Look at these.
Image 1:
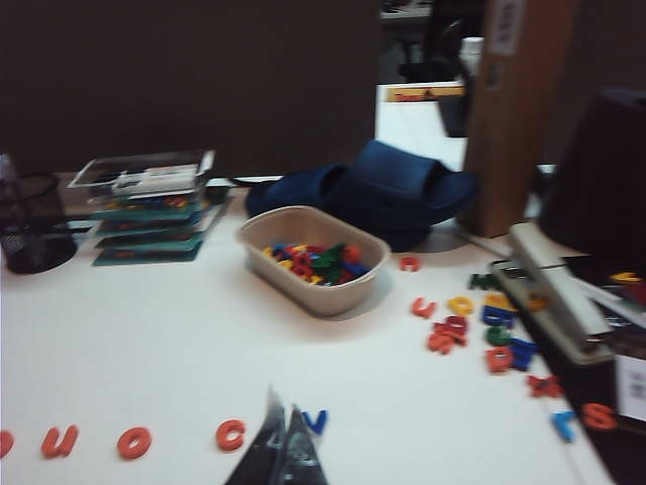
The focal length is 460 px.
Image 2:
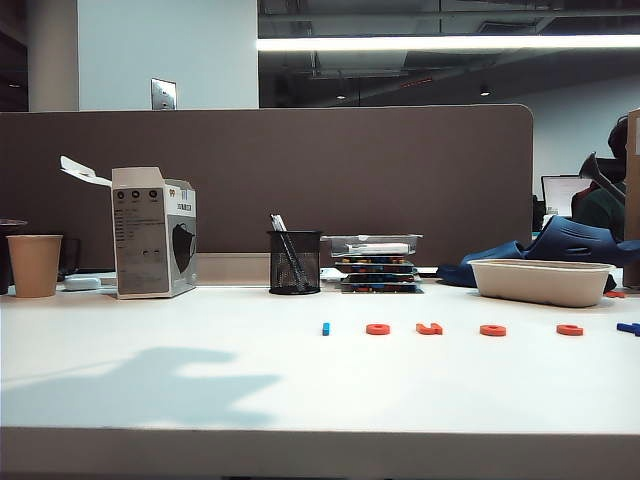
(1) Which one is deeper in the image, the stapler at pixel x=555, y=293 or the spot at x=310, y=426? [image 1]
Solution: Of the spot at x=310, y=426 and the stapler at pixel x=555, y=293, the more distant from the viewpoint is the stapler at pixel x=555, y=293.
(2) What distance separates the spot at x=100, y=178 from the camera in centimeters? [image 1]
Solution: The spot at x=100, y=178 lies at roughly 63.3 cm from the camera.
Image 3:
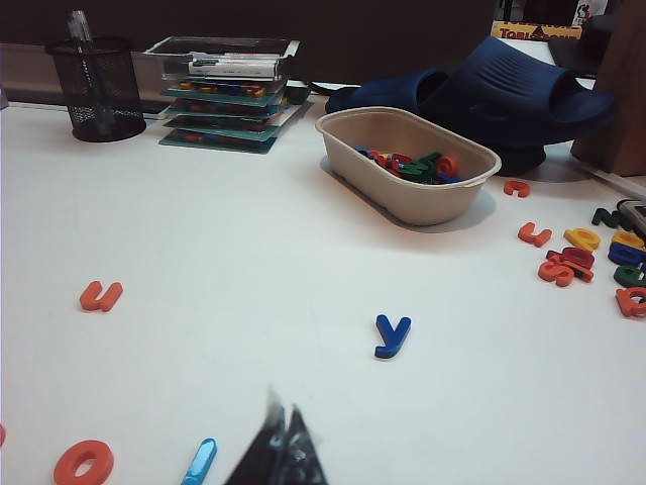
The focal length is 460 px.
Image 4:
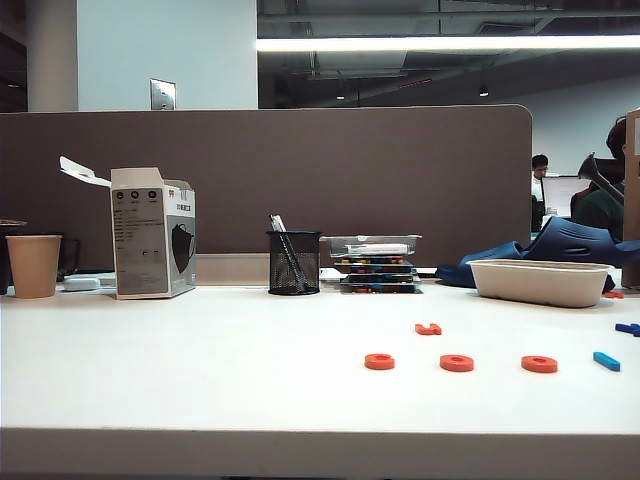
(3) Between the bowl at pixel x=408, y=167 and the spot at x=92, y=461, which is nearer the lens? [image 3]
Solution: Checking the spot at x=92, y=461 against the bowl at pixel x=408, y=167, the one with less depth is the spot at x=92, y=461.
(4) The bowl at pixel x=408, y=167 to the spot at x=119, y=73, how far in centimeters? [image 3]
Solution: The 3D distance between the bowl at pixel x=408, y=167 and the spot at x=119, y=73 comes to 34.3 cm.
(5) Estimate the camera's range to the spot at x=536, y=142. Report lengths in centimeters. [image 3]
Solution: The z-distance from the camera to the spot at x=536, y=142 is 45.1 cm.
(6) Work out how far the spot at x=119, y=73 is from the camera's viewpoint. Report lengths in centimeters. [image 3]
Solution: Seen from the camera, the spot at x=119, y=73 lies at a depth of 52.2 cm.
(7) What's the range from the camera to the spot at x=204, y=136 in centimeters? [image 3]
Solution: The distance between the lens and the spot at x=204, y=136 is 54.5 cm.
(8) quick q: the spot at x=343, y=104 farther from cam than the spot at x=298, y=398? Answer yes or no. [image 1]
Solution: yes
